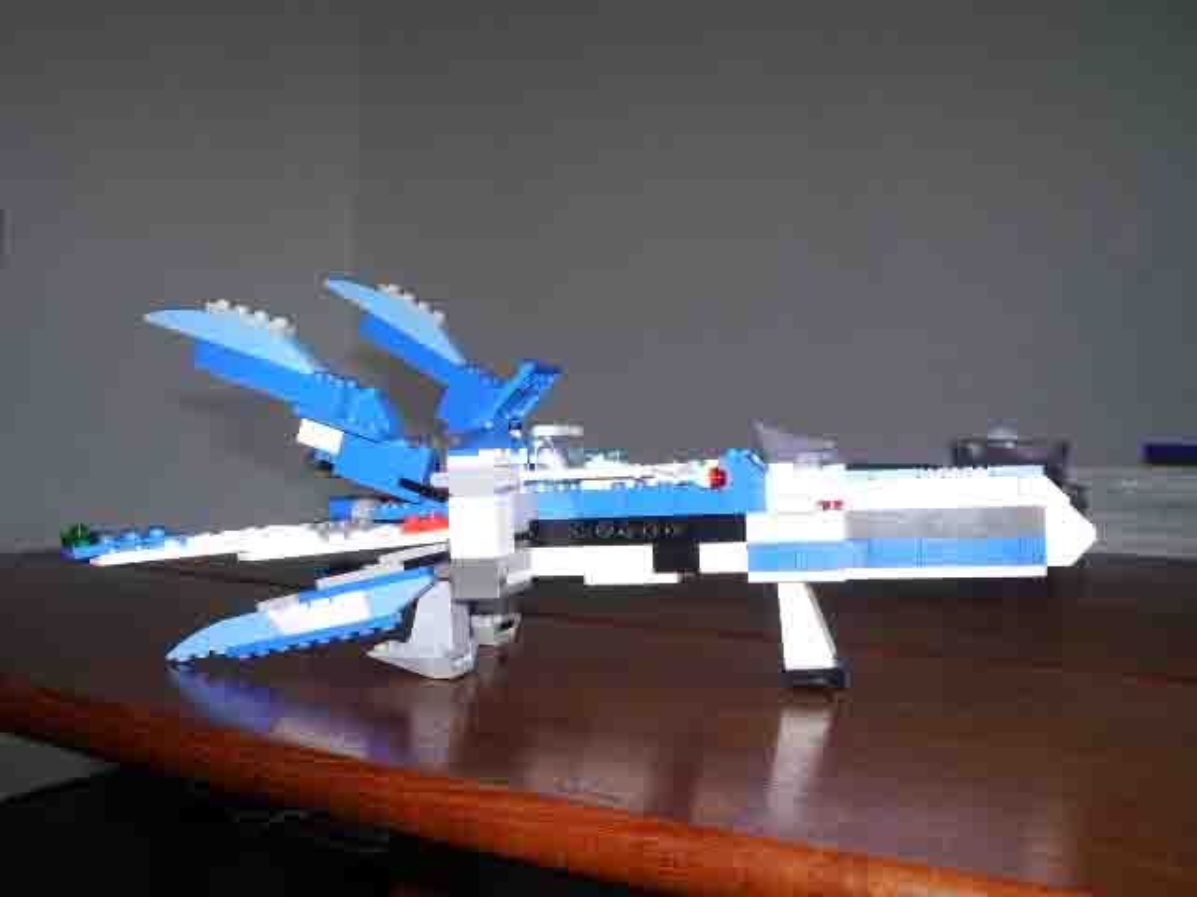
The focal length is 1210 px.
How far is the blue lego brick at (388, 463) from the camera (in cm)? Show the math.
Opposite edges: (333, 455), (428, 485)
Actual size ~ 3.1 cm
Size in pixels = sqrt((428 - 333)**2 + (485 - 455)**2) = 100 px
Depth = focal length * actual size / size in pixels = 1210 * 3.1 / 100 = 37.5 cm
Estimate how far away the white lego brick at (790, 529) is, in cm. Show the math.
Opposite edges: (746, 528), (846, 526)
Actual size ~ 3.2 cm
Size in pixels = sqrt((846 - 746)**2 + (528 - 526)**2) = 100 px
Depth = focal length * actual size / size in pixels = 1210 * 3.2 / 100 = 38.7 cm
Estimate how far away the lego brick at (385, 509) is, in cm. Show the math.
Opposite edges: (329, 508), (443, 511)
Actual size ~ 4.2 cm
Size in pixels = sqrt((443 - 329)**2 + (511 - 508)**2) = 114 px
Depth = focal length * actual size / size in pixels = 1210 * 4.2 / 114 = 44.6 cm
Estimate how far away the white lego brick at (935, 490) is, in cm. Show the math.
Opposite edges: (845, 489), (1045, 486)
Actual size ~ 6.4 cm
Size in pixels = sqrt((1045 - 845)**2 + (489 - 486)**2) = 200 px
Depth = focal length * actual size / size in pixels = 1210 * 6.4 / 200 = 38.7 cm
